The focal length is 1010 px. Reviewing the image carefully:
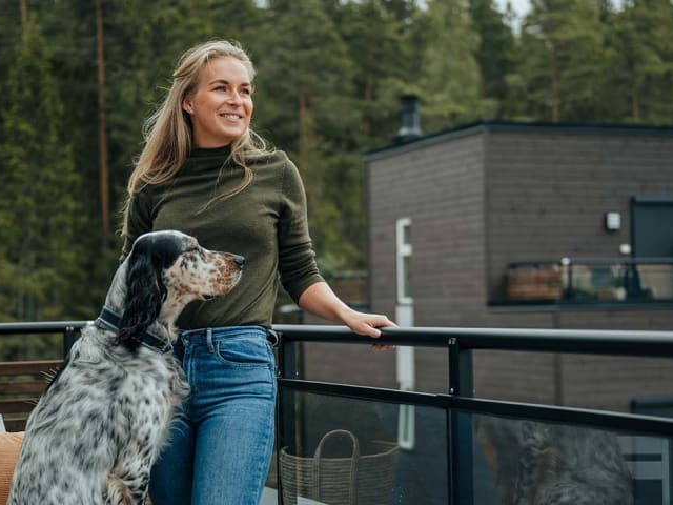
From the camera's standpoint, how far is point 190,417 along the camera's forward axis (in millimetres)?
2491

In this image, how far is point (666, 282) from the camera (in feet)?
53.1

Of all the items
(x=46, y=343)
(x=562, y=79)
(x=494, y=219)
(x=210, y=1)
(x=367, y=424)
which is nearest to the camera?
(x=367, y=424)

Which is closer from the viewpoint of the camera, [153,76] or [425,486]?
[425,486]

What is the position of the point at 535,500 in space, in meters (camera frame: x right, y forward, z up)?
(0.50, 2.53, -0.62)

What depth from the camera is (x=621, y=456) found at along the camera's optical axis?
226 centimetres

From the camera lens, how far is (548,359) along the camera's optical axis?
49.8 ft

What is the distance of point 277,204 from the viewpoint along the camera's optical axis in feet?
8.53

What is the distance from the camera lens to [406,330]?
2.82 metres

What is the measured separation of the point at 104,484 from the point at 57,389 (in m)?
0.25

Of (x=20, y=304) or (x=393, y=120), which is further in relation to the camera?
(x=393, y=120)

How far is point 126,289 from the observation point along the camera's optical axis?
2.42 m

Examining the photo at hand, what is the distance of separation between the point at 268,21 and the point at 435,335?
36.1 m

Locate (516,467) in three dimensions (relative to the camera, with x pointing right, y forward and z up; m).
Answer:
(0.46, 2.55, -0.54)

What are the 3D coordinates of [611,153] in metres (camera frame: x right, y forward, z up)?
(4.72, 17.33, 1.70)

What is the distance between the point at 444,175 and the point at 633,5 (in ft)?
99.9

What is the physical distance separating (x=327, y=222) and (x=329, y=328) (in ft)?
110

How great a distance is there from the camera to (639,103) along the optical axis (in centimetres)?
4230

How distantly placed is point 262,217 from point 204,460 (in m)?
0.61

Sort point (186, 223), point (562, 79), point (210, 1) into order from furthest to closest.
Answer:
point (562, 79), point (210, 1), point (186, 223)

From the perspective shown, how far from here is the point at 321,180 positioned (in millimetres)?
36761

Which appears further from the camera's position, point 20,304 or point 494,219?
point 20,304

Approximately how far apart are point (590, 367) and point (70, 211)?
18.9 metres
